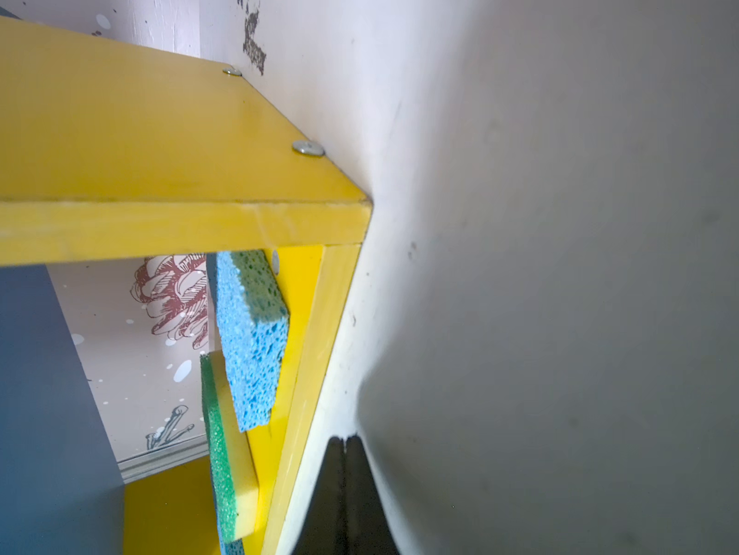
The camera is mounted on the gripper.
* **closer to viewer the spot at (338,46) vs the spot at (266,492):** The spot at (338,46)
* **the spot at (618,109) or the spot at (162,476) farther away:** The spot at (162,476)
* **distance from camera to the spot at (129,175):** 6.0 cm
* **3D dist the spot at (712,60) to the spot at (618,109):** 0.8 cm
* **camera-to-spot at (514,372) distance:** 5.6 cm
* **est. distance the spot at (162,476) to the spot at (338,46):** 55.7 cm
